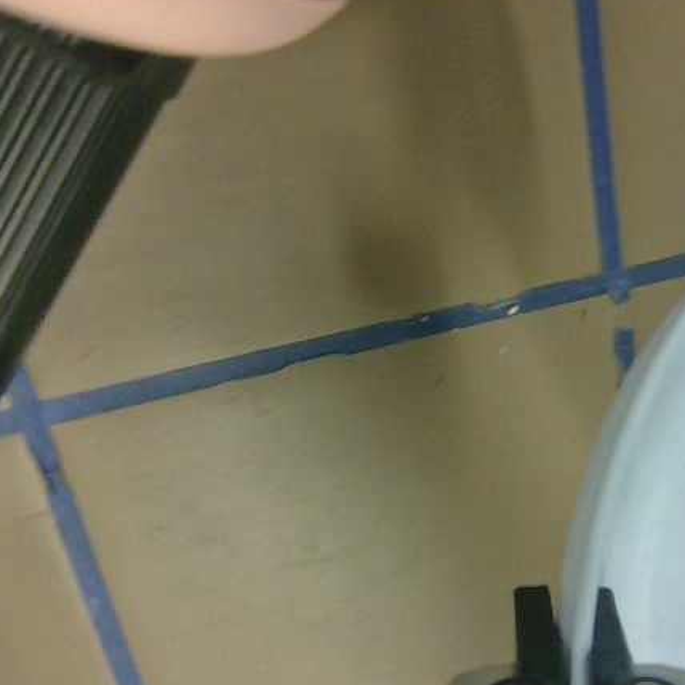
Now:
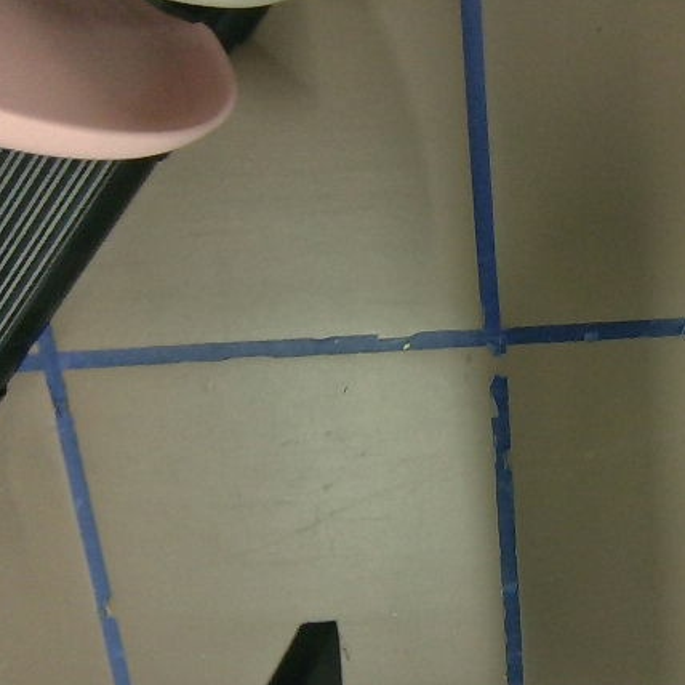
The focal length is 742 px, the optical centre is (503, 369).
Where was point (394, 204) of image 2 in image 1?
[480, 127]
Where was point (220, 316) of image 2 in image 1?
[265, 311]
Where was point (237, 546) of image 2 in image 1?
[324, 610]
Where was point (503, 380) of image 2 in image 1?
[628, 333]
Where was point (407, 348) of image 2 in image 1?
[513, 312]
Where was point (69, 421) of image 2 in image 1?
[66, 495]
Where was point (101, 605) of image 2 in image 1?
out of view
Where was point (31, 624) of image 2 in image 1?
out of view
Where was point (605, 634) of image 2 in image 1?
out of view
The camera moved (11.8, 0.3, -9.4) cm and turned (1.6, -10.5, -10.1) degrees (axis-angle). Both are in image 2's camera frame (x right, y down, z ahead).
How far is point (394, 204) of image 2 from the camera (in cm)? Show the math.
In image 1: (480, 127)
Lens distortion: small
Without the rotation = (480, 127) rotated by (-1.6, 10.5, 10.1) degrees = (657, 158)
Parallax in x = 657 - 394 = 263 px
Pixels from centre = 657 - 503 = 154 px
Depth = (focal length × move right - pixels from centre × move ahead) / parallax = (742 × 11.8 - 154 × (-9.4)) / 263 = (8755.6 - (-1447.6)) / 263 = 10203.2 / 263 = 38.8 cm
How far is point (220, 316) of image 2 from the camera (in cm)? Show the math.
In image 1: (265, 311)
Lens distortion: small
Without the rotation = (265, 311) rotated by (-1.6, 10.5, 10.1) degrees = (419, 306)
Parallax in x = 419 - 220 = 199 px
Pixels from centre = 419 - 503 = -84 px
Depth = (focal length × move right - pixels from centre × move ahead) / parallax = (742 × 11.8 - (-84) × (-9.4)) / 199 = (8755.6 - 789.6) / 199 = 7966 / 199 = 40.0 cm
